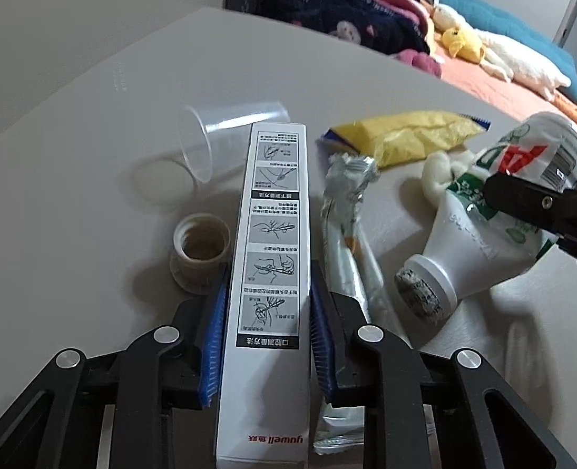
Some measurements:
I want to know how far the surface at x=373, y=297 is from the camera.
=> 15.3 cm
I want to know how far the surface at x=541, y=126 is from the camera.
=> 13.3 cm
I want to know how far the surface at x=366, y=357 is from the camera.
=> 7.7 cm
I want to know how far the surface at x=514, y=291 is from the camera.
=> 17.0 cm
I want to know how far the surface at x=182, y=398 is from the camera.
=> 6.7 cm
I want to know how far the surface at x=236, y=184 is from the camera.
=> 18.5 cm
